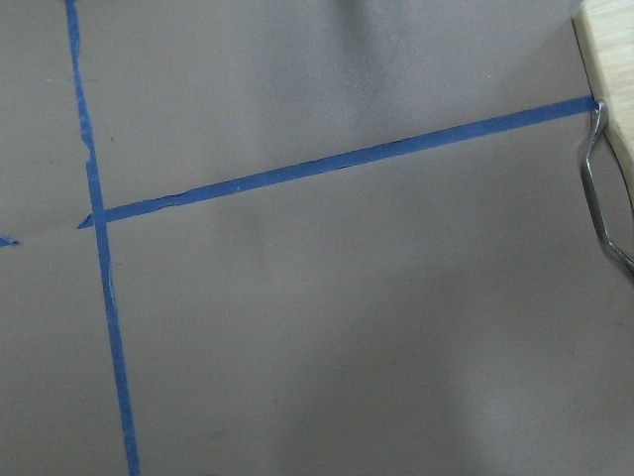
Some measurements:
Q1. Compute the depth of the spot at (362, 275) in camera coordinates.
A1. 31.1 centimeters

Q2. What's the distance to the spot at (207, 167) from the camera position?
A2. 33.6 centimeters

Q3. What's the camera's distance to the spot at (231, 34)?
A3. 33.9 centimeters

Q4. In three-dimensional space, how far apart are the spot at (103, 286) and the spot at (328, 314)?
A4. 17.4 centimeters

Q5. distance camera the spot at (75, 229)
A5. 35.4 centimeters

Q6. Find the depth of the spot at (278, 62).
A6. 33.0 centimeters

